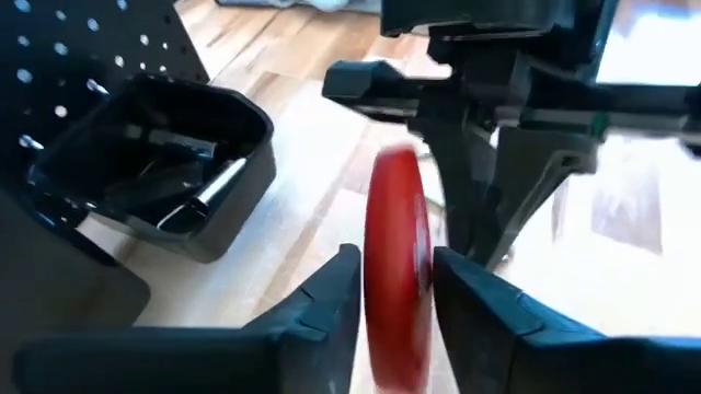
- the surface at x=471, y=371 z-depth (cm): 7.4
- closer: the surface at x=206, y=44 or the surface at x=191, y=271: surface at x=191, y=271
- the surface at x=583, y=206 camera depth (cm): 25.1
